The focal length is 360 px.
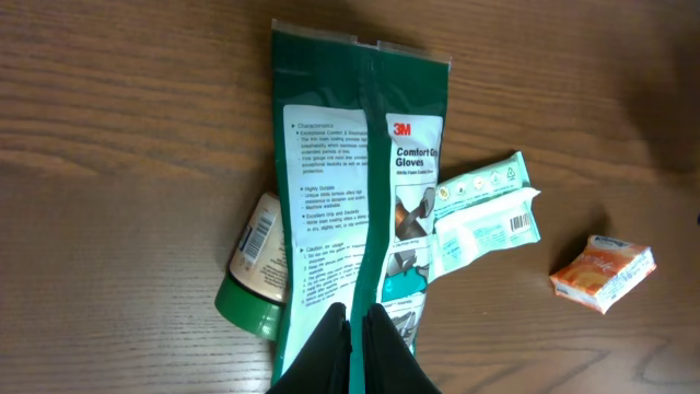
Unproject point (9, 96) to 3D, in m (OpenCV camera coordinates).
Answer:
(-0.224, -0.066, 0.230)

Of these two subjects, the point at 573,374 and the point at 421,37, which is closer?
the point at 421,37

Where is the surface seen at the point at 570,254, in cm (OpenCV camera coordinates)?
(22.2, 5.8, 36.0)

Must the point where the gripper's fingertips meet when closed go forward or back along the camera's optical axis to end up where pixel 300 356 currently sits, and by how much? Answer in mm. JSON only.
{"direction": "back", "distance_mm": 29}

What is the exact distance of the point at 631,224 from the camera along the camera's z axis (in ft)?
1.25

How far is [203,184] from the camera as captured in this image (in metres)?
0.26

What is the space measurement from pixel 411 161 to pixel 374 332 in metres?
0.18

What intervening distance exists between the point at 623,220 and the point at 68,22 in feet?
1.71

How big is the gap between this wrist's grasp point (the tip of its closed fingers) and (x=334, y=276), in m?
0.12

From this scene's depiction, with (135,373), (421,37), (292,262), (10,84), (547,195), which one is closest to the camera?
(292,262)

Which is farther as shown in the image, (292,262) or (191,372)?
(191,372)

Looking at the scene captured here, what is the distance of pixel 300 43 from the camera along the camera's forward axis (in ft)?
0.65

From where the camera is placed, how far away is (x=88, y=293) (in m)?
0.25

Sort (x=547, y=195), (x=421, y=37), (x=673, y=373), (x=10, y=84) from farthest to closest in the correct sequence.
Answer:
(x=673, y=373)
(x=547, y=195)
(x=421, y=37)
(x=10, y=84)

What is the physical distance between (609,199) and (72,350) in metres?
0.49

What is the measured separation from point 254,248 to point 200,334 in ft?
0.33

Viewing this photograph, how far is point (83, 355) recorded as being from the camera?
248 millimetres

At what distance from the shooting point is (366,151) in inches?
8.58

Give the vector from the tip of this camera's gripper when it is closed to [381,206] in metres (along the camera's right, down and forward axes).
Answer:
(0.019, -0.028, 0.131)

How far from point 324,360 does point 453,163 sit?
0.913ft

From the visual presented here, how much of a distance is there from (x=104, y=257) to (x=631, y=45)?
0.52 m

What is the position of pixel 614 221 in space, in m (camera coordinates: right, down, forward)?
(0.277, 0.026, 0.373)

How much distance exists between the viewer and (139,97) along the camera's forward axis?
0.25 meters

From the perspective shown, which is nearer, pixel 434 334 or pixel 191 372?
pixel 191 372

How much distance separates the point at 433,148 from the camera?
0.26 meters

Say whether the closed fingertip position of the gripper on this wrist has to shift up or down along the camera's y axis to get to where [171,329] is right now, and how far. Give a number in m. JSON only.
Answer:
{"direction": "down", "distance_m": 0.065}

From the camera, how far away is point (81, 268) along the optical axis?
24.5 centimetres
